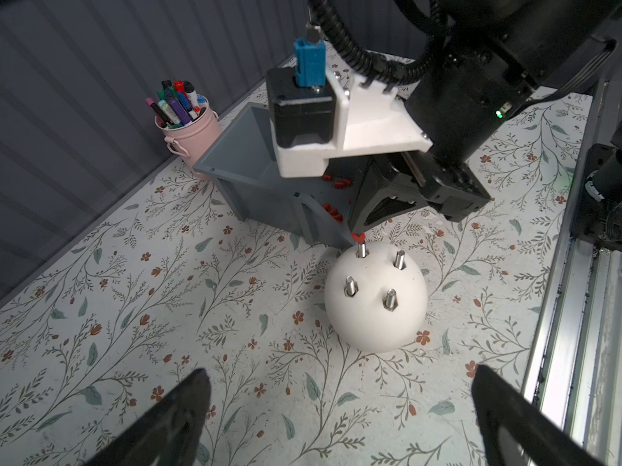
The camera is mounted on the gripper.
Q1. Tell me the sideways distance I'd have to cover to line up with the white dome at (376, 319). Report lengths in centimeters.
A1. Around 3.8cm to the right.

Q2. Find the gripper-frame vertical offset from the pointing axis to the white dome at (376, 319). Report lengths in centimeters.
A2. The gripper should go 9.8cm down.

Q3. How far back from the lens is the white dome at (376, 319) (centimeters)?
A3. Roughly 25.5cm from the viewpoint.

